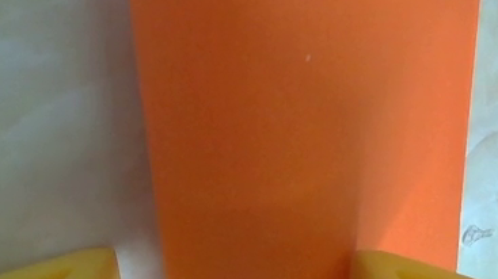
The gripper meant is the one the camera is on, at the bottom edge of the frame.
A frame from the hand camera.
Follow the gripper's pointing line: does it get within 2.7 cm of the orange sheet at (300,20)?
No.
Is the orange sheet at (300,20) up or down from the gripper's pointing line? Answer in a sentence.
To aim directly at the orange sheet at (300,20), the end effector must shift, in its own frame, up.
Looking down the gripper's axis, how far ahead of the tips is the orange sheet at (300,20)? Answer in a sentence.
Along the tool axis, the orange sheet at (300,20) sits beyond the tool tip by 0.019 m.
